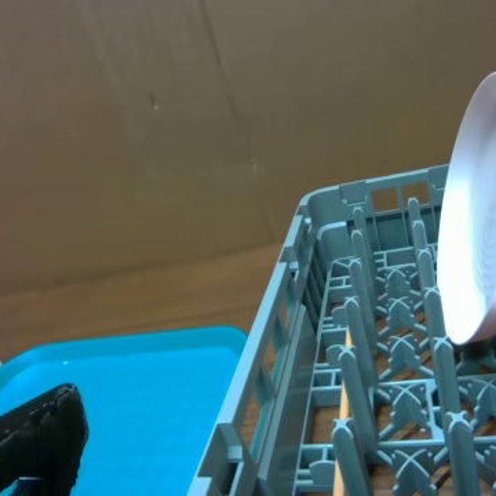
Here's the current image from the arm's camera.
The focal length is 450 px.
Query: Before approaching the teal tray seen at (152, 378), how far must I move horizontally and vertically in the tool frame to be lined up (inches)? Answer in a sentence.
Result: To line the gripper up with the teal tray seen at (152, 378) in its own frame, it should move 5.5 inches left and 8.7 inches down.
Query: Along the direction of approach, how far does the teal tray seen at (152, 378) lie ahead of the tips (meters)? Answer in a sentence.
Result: In the gripper's forward direction, the gap from the tips to the teal tray seen at (152, 378) measures 0.262 meters.
